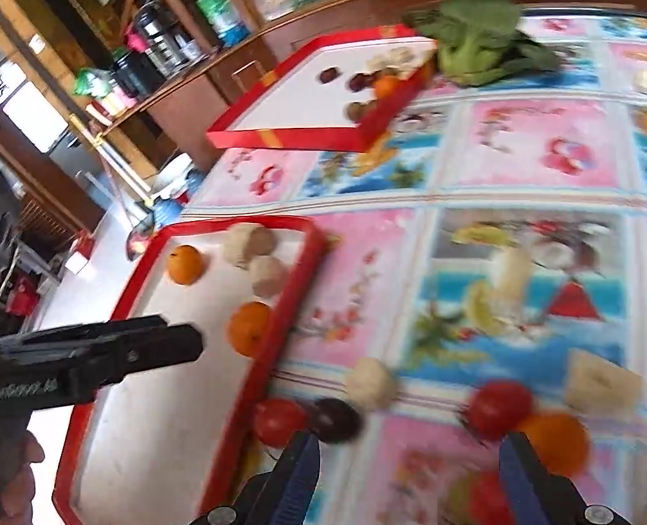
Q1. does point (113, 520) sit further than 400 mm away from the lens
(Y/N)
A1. N

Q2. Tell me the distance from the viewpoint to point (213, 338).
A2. 300 mm

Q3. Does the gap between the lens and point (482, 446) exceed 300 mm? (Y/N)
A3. N

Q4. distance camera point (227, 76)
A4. 1376 mm

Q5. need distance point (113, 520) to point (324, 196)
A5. 336 mm

